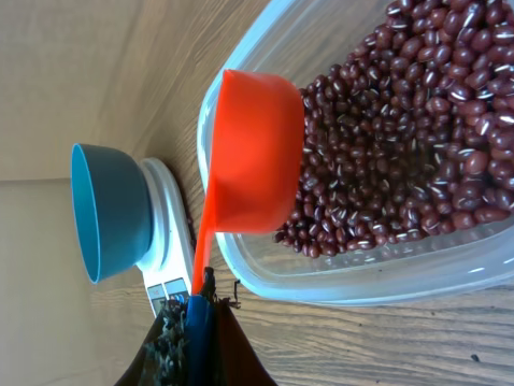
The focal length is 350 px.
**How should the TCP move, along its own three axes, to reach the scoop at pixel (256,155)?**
1.6 cm to the right / 3.5 cm up / 3.6 cm forward

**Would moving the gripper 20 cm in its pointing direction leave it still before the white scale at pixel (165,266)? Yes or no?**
yes

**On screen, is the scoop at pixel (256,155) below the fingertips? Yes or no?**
no

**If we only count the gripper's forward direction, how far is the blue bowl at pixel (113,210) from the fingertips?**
24.0 cm

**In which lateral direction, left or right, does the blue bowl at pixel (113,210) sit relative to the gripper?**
left

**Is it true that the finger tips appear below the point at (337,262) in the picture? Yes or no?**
yes

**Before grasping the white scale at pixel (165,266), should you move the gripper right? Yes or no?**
no

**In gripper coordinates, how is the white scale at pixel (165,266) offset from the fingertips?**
5.2 cm to the left / 18.4 cm down / 27.1 cm forward

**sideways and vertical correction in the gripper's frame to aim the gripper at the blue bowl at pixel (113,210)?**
9.6 cm to the left / 9.2 cm down

